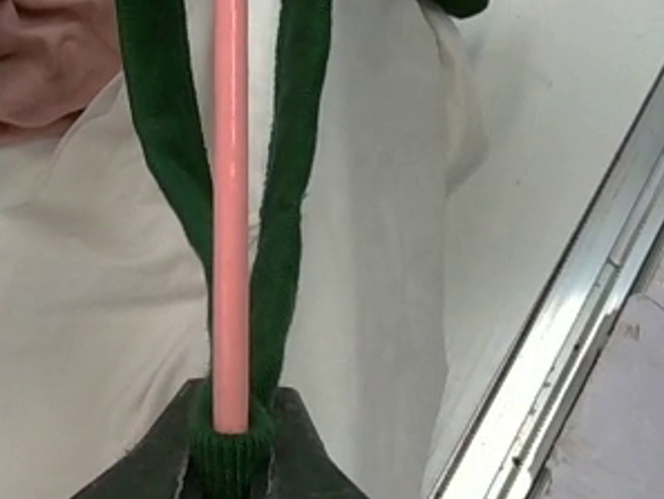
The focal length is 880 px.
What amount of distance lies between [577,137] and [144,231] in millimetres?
256

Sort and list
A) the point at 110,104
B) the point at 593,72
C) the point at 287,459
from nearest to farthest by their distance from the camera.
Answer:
the point at 287,459 → the point at 110,104 → the point at 593,72

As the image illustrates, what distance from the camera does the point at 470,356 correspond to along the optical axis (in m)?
0.48

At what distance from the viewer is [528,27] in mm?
544

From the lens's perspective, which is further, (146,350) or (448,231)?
(448,231)

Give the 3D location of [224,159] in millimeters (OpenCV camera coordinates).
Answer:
(-15, -12, 120)

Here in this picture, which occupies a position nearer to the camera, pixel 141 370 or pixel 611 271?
pixel 141 370

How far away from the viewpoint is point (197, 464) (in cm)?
10.4

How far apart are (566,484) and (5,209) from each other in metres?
0.34

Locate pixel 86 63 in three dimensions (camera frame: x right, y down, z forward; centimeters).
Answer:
(-14.3, -10.7, 50.7)

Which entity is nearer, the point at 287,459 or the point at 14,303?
the point at 287,459

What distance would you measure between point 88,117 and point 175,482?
0.43 m

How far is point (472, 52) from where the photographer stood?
0.54 m

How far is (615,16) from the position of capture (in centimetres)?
55.1

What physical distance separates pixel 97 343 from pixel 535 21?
0.32m

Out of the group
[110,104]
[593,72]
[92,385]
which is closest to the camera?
[92,385]

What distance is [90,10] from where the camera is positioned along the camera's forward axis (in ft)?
1.66

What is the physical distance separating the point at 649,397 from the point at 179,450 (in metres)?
0.42

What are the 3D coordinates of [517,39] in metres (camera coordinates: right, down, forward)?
(0.110, -0.125, 0.542)

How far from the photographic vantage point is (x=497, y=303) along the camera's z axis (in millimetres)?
489

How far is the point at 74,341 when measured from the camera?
18.21 inches

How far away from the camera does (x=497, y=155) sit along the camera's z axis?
51.7cm
